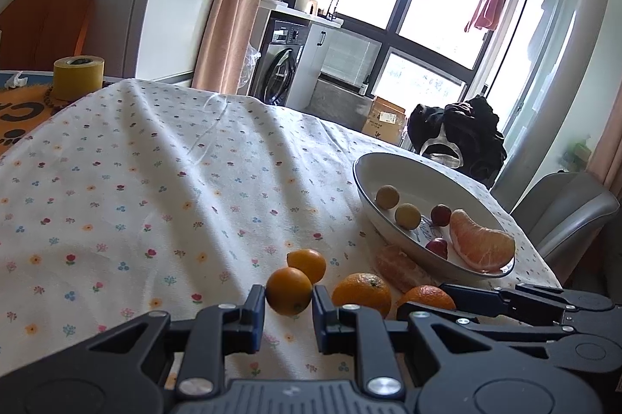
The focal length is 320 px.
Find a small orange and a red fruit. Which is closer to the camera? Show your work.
Small orange: pixel (366, 290), depth ≈ 19.4 cm
Red fruit: pixel (441, 214), depth ≈ 33.3 cm
Compare the depths: 19.4 < 33.3
Closer: small orange
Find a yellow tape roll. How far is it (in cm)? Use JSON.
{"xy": [76, 74], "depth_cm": 33.3}
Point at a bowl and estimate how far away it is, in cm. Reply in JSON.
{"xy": [422, 185], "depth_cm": 38.3}
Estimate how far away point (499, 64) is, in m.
1.677
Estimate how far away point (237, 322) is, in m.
0.103
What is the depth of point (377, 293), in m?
0.193
